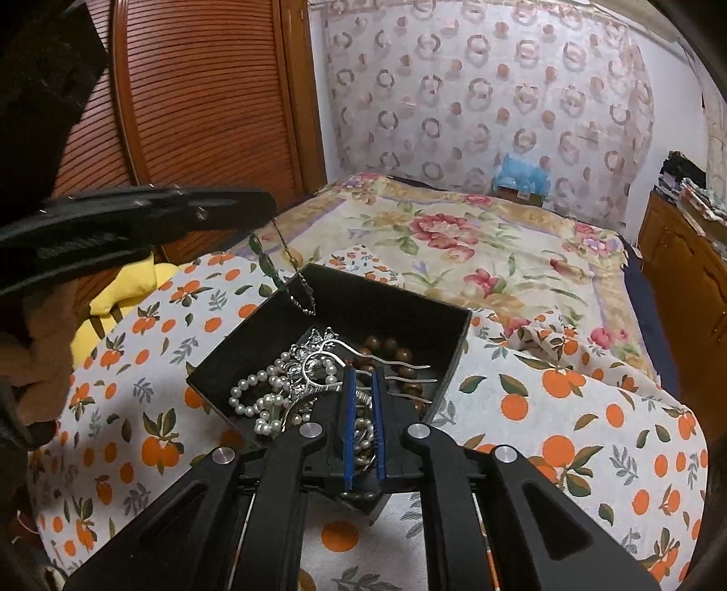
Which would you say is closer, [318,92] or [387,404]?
[387,404]

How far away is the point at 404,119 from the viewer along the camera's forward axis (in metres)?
1.605

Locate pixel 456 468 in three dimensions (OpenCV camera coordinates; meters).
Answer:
(0.025, 0.043, 0.062)

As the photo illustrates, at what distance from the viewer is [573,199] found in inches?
53.00

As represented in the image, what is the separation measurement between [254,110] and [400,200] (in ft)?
2.390

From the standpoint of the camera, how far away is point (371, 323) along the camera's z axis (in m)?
0.205

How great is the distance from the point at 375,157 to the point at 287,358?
2.061 m

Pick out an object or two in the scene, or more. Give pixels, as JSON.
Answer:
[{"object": "green-beaded chain", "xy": [272, 267]}]

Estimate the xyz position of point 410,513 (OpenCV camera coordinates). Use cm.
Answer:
(2.8, 11.8, 12.6)

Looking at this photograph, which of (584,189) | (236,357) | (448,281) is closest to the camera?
(236,357)

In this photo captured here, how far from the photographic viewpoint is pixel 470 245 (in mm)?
852

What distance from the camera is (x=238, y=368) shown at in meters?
0.175

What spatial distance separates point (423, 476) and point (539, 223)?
118.1cm

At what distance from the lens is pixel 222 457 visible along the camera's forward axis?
62 millimetres

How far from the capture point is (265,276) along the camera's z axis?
0.302 meters

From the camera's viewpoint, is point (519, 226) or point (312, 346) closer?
point (312, 346)

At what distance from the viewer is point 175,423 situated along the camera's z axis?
176 millimetres

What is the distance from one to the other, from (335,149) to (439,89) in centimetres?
96.5
